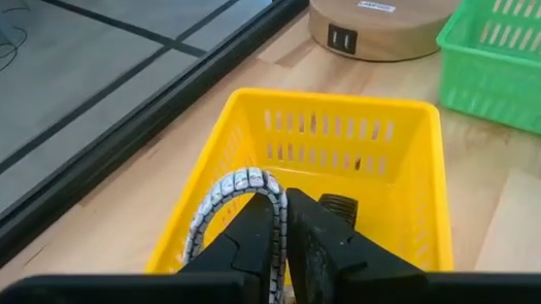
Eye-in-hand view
- Measure how far the surface at [28, 121] and the yellow bin at [410, 126] are from each other. Roughly is fine.
- around 201 cm
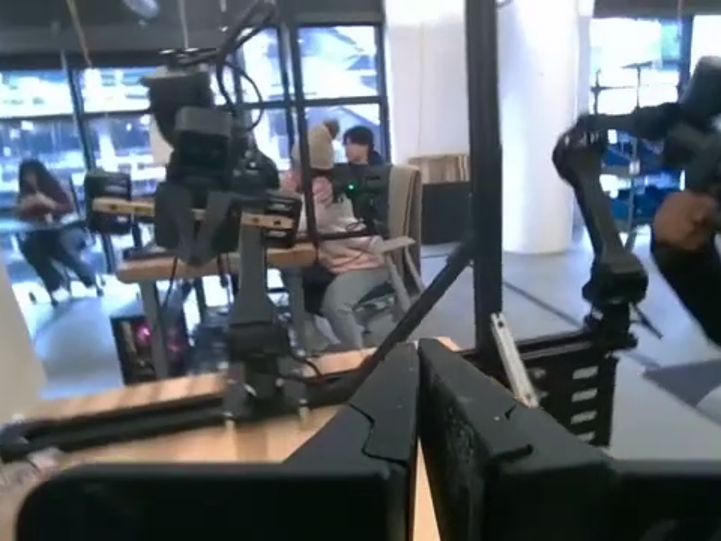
- Measure how far the surface at [77, 271] and the surface at [712, 445] are from each other. Roughly is fine.
- around 396 cm
